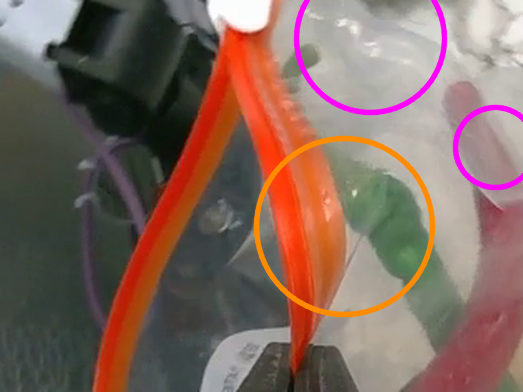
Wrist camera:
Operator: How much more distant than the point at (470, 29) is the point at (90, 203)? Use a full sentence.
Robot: The distance from the camera to the point at (90, 203) minus the distance to the point at (470, 29) comes out to 0.11 m.
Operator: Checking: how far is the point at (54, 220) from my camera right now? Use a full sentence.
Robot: The distance between the lens and the point at (54, 220) is 0.65 m.
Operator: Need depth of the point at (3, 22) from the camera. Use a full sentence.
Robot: In camera coordinates, the point at (3, 22) has a depth of 0.49 m.
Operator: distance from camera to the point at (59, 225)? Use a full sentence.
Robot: The z-distance from the camera to the point at (59, 225) is 0.65 m.
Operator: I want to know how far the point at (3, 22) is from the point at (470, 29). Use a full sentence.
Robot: Measured point to point, the point at (3, 22) and the point at (470, 29) are 0.32 m apart.
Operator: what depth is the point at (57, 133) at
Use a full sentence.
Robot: The scene depth at the point at (57, 133) is 0.70 m.
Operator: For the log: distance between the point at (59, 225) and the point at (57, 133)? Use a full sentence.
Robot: As the crow flies, the point at (59, 225) to the point at (57, 133) is 0.10 m.
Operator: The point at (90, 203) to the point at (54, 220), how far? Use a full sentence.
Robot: As the crow flies, the point at (90, 203) to the point at (54, 220) is 0.04 m.
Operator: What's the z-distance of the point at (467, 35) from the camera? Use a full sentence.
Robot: From the lens, the point at (467, 35) is about 0.53 m away.
